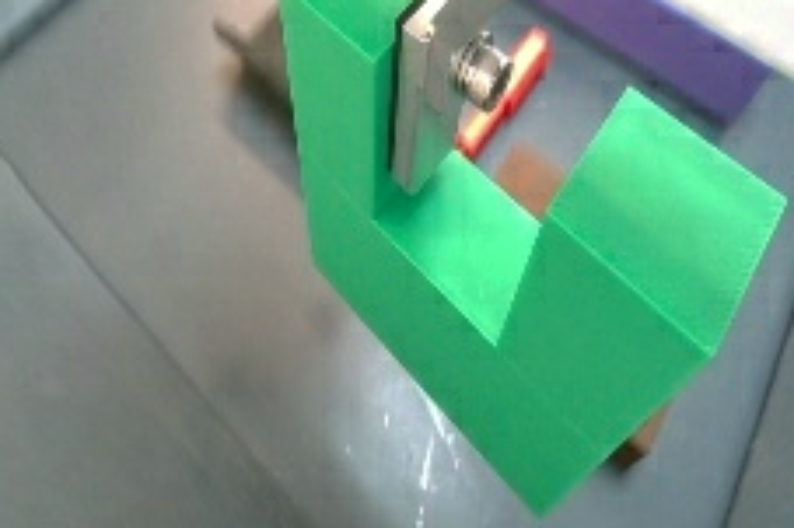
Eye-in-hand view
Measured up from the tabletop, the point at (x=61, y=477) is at 72 mm.
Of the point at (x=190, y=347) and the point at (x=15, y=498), the point at (x=15, y=498) is higher.
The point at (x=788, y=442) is 19 mm above the tabletop.
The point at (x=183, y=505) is 46 mm above the tabletop.
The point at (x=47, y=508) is 81 mm above the tabletop.
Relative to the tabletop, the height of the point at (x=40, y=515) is 83 mm.
